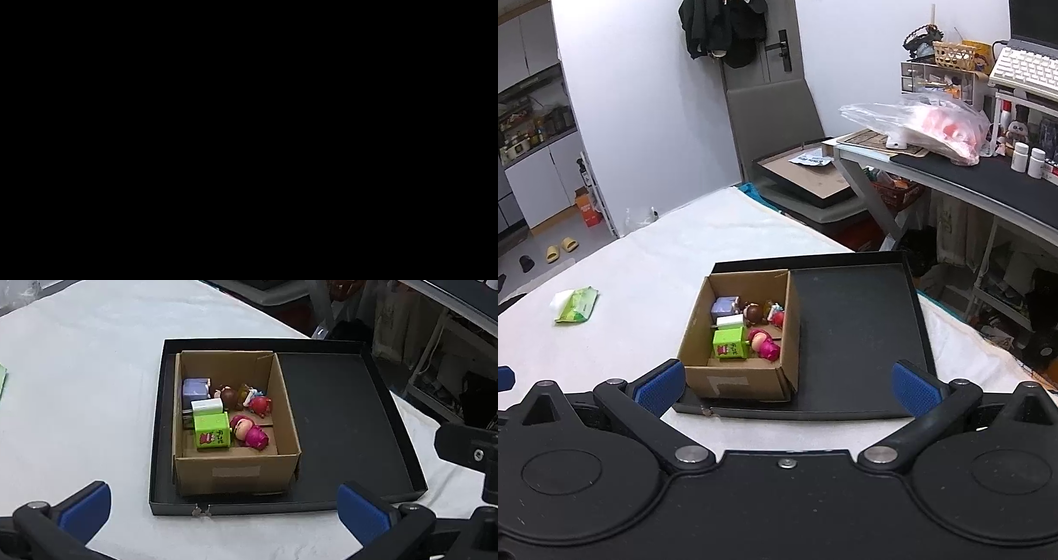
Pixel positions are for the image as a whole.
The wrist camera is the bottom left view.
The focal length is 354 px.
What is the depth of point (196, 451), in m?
0.49
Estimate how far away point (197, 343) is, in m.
0.64
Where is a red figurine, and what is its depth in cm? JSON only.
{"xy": [260, 405], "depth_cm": 52.8}
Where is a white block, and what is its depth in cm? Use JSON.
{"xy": [206, 408], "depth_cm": 50.3}
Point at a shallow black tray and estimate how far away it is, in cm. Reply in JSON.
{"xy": [343, 416], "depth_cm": 56.4}
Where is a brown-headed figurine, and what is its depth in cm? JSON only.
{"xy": [228, 396], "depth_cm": 53.2}
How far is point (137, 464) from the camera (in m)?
0.48
